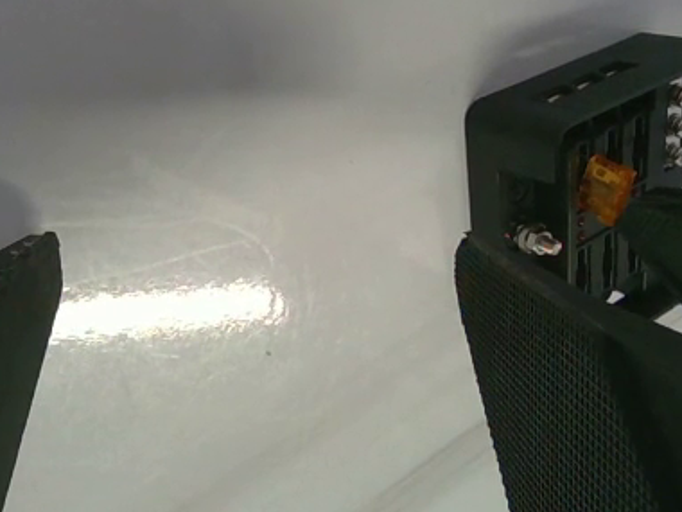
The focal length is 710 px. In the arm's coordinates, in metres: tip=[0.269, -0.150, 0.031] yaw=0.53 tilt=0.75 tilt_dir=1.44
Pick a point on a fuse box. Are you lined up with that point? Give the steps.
Fuse box: at (562, 123)
Where the gripper would land, going straight down: (180, 205)
Gap right in the image ≈ 0.095 m
Gap up in the image ≈ 0.016 m
Image right, in the arm's axes = (cos(yaw), sin(yaw)) = (cos(0.53), sin(0.53)) = (0.863, 0.506)
Image up, in the arm's axes = (-sin(yaw), cos(yaw)) = (-0.506, 0.863)
Move = gap right × image right + gap up × image up = 0.095 × (0.863, 0.506) + 0.016 × (-0.506, 0.863) = (0.074, 0.062) m
New position = tip + move = (0.269, -0.150) + (0.074, 0.062) = (0.343, -0.088) m
Distance to move = √(0.074² + 0.062²) = 0.097 m
Lined up (within 0.02 m)? 0.097 ≥ 0.02, so no
